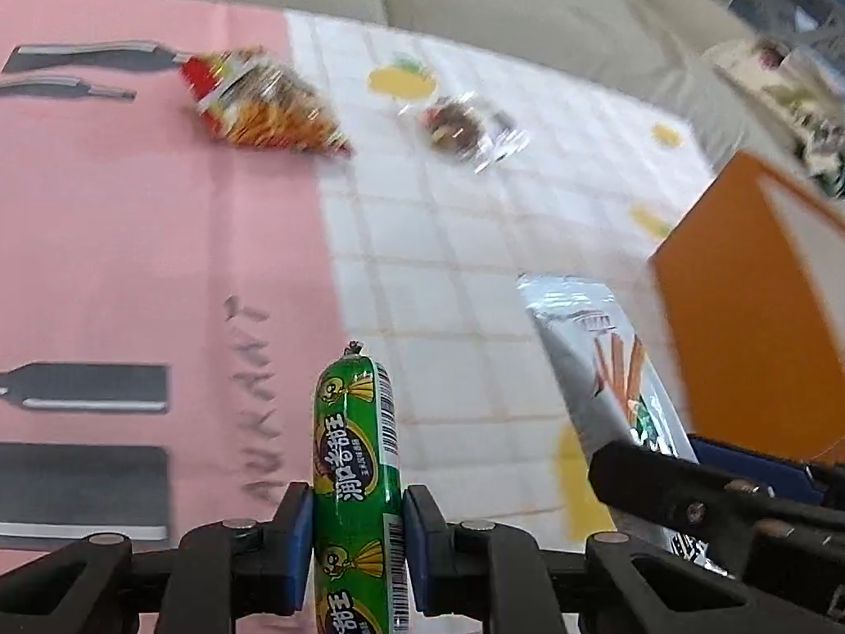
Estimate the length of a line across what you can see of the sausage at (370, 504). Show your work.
True size ≈ 2.0 cm
Edges: (315, 508), (400, 502)
Apparent size = √((400 - 315)² + (508 - 502)²) = 85 px
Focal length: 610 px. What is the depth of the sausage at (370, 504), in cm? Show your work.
Depth = focal length · true size / apparent size = 610 · 2.0 / 85 = 14.4 cm
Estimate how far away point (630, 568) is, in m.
0.084
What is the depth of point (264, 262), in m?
0.298
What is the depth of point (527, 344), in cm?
32.4
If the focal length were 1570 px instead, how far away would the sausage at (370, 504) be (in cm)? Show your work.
Depth = focal length · true size / apparent size = 1570 · 2.0 / 85 = 36.9 cm
